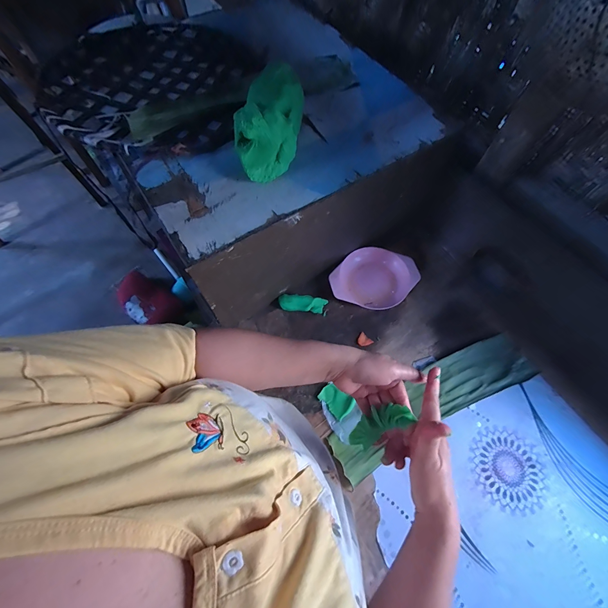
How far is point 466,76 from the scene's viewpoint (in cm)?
64.9

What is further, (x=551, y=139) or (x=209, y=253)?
(x=551, y=139)

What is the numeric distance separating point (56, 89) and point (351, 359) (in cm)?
67.6

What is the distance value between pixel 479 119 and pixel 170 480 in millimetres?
848

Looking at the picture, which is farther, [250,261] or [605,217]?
[605,217]

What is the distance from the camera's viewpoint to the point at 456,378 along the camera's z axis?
57.3 centimetres

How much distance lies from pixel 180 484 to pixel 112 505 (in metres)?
0.040

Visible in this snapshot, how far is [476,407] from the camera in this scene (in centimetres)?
54.8

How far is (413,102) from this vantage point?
21.73 inches

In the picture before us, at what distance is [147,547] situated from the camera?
0.540ft

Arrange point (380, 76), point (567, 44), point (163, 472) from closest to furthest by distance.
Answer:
point (163, 472), point (567, 44), point (380, 76)

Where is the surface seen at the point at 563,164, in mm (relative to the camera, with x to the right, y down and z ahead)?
(506, -271, 581)

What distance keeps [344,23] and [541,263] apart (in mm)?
831

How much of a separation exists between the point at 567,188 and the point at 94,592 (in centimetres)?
85.7

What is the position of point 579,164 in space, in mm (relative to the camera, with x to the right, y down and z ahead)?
(521, -264, 564)

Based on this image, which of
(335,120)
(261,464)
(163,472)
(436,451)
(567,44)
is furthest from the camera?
(335,120)

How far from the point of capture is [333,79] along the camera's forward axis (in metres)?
0.561

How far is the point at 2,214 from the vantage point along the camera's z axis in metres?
1.650

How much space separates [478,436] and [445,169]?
0.497 metres

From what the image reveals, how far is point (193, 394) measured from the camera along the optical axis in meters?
0.251

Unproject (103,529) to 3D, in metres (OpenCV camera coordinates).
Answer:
(-0.103, 0.116, 0.154)

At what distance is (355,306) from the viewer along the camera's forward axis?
24.91 inches
